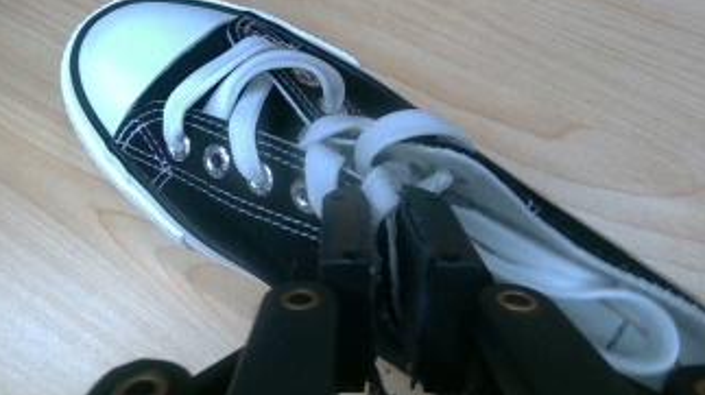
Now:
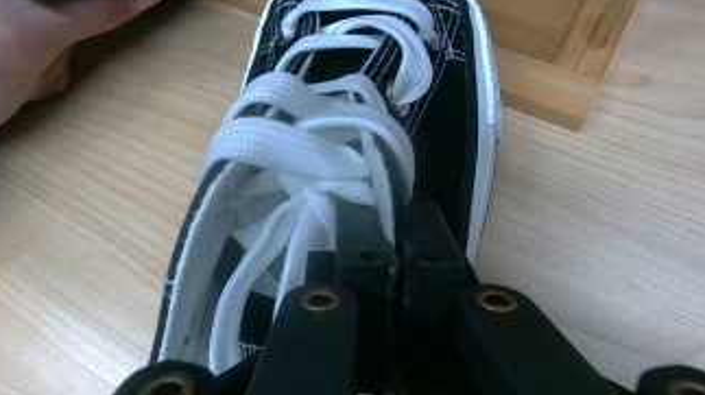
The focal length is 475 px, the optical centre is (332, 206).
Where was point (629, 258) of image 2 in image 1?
[525, 62]
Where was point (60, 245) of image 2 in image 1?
[10, 47]
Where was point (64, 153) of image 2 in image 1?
out of view
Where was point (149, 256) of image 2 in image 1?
hidden
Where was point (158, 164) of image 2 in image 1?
out of view
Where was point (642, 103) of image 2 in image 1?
out of view
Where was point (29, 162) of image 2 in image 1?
out of view
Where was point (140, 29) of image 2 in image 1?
out of view
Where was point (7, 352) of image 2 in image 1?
out of view
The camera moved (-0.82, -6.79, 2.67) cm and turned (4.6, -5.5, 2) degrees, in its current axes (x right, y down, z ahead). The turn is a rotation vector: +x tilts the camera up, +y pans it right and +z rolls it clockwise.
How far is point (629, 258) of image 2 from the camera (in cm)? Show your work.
Match in image 1: (525, 62)
Lens distortion: small
Corrected for the turn = (525, 62) rotated by (-4.6, 5.5, -2) degrees = (571, 90)
Parallax in y = 90 − 258 = -168 px
Pixels from centre = 90 − 206 = -116 px
Depth = (focal length × move down − pixels from centre × move ahead) ÷ parallax = (475 × (-6.79) − (-116) × 2.67) ÷ (-168) = (-3225.25 − (-309.72)) ÷ (-168) = -2915.53 ÷ (-168) = 17.4 cm
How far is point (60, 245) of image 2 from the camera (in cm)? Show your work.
Match in image 1: (10, 47)
Lens distortion: small
Corrected for the turn = (10, 47) rotated by (-4.6, 5.5, -2) degrees = (74, 106)
Parallax in y = 106 − 245 = -139 px
Pixels from centre = 106 − 206 = -100 px
Depth = (focal length × move down − pixels from centre × move ahead) ÷ parallax = (475 × (-6.79) − (-100) × 2.67) ÷ (-139) = (-3225.25 − (-267)) ÷ (-139) = -2958.25 ÷ (-139) = 21.3 cm
